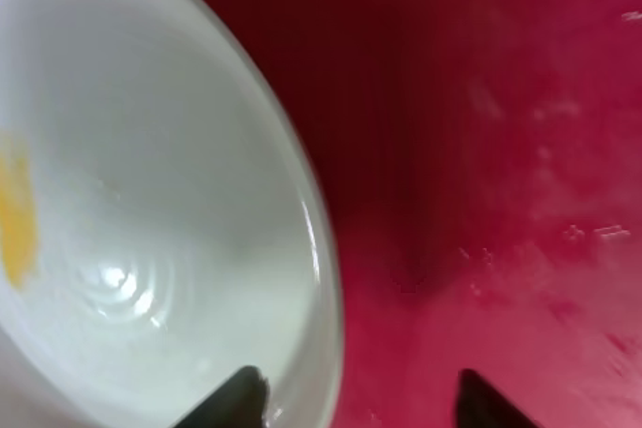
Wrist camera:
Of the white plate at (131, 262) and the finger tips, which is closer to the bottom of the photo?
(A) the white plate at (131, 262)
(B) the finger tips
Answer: (B)
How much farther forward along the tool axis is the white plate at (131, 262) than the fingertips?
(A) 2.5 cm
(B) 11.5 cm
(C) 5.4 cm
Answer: (C)
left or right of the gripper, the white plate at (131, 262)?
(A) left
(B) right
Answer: (A)
